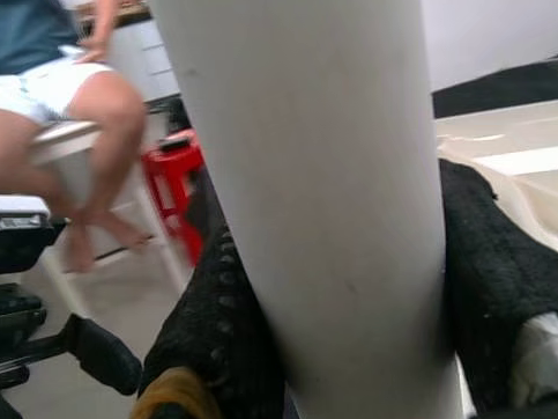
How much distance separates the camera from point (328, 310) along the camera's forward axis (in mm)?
64

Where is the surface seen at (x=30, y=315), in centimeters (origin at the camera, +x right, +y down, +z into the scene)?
(-16.0, 6.8, 31.4)

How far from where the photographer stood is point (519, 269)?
2.35 inches

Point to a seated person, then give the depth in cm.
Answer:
[42,80], 113.7 cm

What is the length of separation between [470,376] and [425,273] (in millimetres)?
18

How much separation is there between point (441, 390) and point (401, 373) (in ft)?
0.039

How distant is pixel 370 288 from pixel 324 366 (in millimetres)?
17

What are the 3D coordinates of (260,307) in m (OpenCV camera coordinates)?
(-0.003, 0.015, 0.071)

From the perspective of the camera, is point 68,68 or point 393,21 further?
point 68,68

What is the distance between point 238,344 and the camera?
6.4 cm

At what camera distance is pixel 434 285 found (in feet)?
0.220

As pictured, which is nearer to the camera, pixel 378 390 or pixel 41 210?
pixel 378 390

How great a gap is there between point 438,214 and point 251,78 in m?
0.032

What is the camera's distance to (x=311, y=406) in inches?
3.12

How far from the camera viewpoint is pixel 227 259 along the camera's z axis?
0.074 m

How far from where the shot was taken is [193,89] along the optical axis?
59 mm

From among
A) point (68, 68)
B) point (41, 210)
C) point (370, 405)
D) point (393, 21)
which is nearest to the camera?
point (393, 21)

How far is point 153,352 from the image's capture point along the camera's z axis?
6.5 centimetres
